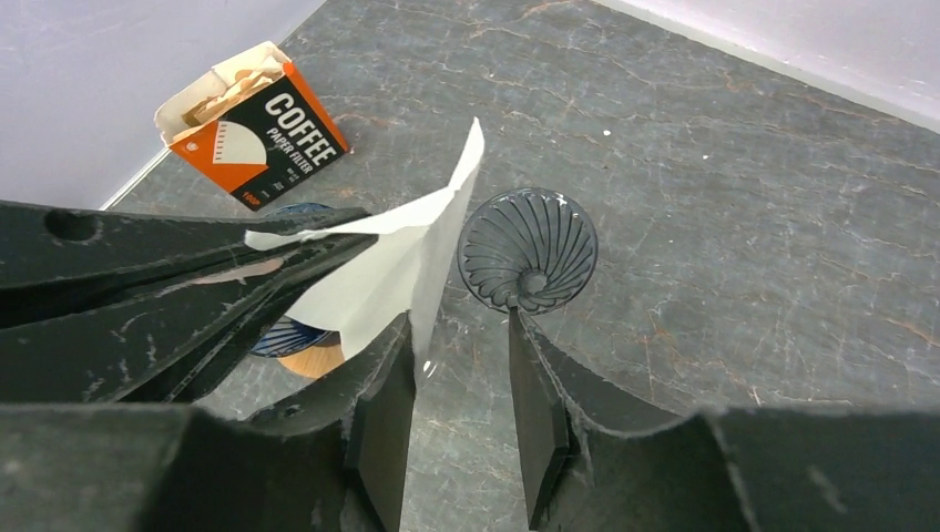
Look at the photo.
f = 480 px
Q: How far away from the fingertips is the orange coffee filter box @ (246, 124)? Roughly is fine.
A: around 41 cm
